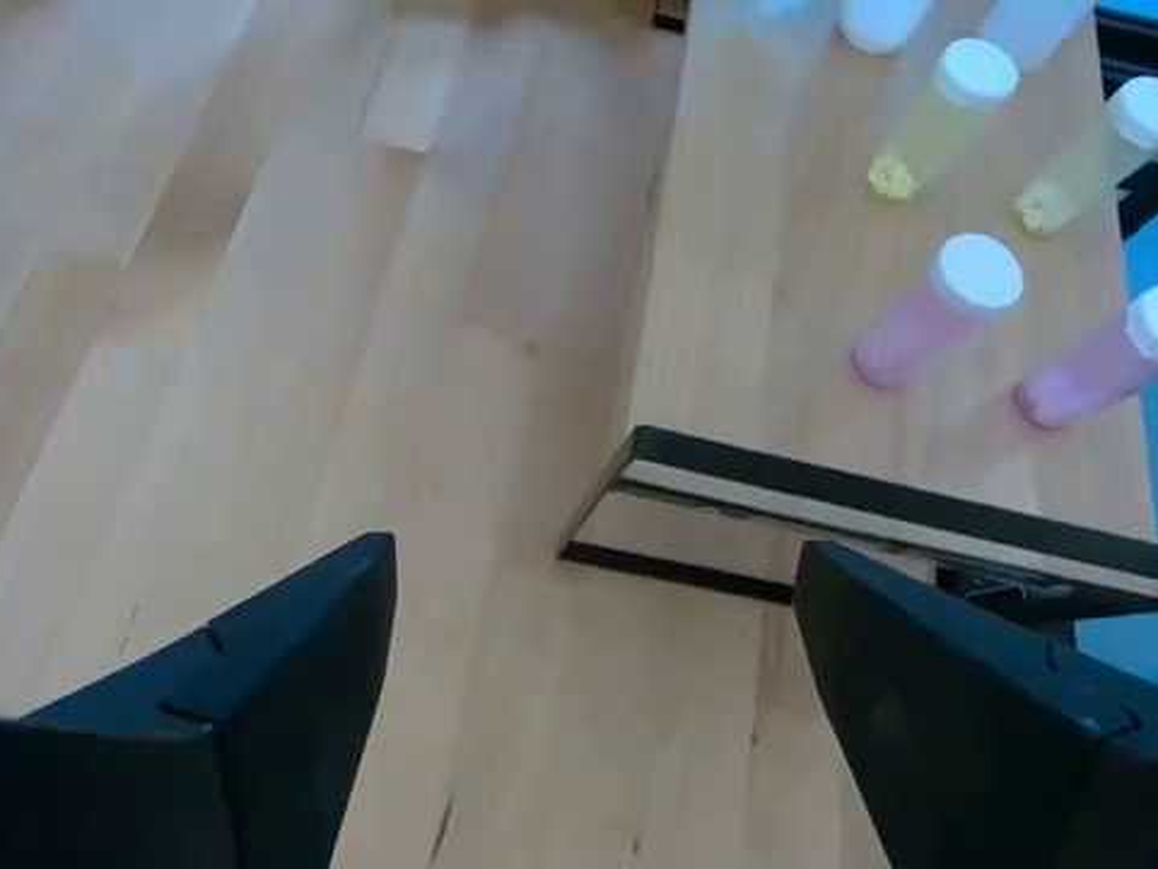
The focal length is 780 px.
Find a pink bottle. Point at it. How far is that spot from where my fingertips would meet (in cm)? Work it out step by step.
Where the fingertips would meet: pixel (600, 578), depth: about 11.0 cm
Pink bottle: pixel (968, 293), depth: about 23.4 cm
Ahead = object depth - fingertip depth = 23.4 - 11.0 = 12.4 cm
Right of the fingertips: about 12.3 cm
Down from the fingertips: about -6.4 cm
Straight-line distance = sqrt(ahead^2 + right^2 + down^2) = sqrt(12.4^2 + 12.3^2 + (-6.4)^2) = 18.6 cm
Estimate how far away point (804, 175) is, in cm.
32.4
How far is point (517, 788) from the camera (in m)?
0.361
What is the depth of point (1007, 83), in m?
0.269
